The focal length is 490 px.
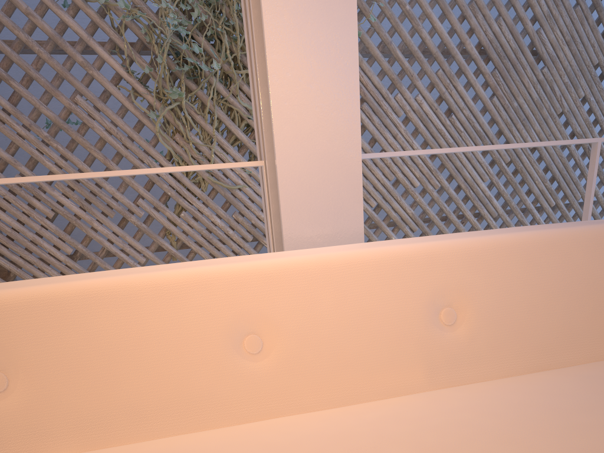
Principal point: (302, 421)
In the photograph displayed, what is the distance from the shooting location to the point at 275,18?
2.38 ft

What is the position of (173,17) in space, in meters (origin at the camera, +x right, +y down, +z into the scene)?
(-0.50, -1.58, 1.90)

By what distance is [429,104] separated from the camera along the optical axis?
7.98ft

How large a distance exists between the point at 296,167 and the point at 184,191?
1570 mm

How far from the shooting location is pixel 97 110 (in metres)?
2.00

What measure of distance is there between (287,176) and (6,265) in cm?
173

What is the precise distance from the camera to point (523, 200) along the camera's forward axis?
2809mm

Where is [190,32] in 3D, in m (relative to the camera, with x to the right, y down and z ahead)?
(-0.45, -1.57, 1.96)

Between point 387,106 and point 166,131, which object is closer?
point 166,131

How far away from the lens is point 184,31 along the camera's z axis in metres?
1.81

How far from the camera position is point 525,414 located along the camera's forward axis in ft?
1.40

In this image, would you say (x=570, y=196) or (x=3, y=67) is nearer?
(x=3, y=67)

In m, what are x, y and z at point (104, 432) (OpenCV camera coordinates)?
(-0.19, 0.01, 0.47)

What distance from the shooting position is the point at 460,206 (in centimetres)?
268

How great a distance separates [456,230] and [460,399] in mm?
2644

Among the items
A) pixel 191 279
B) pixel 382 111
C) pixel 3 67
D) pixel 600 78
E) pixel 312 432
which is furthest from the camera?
pixel 600 78

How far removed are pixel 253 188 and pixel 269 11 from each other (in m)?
1.63

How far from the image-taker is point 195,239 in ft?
7.39

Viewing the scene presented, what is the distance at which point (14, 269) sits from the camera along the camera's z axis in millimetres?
2036

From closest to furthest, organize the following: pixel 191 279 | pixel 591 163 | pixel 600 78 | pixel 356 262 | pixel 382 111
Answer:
pixel 191 279 → pixel 356 262 → pixel 591 163 → pixel 382 111 → pixel 600 78

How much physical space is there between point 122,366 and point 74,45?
2152mm

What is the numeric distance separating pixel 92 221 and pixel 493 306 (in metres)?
2.03

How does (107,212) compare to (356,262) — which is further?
(107,212)
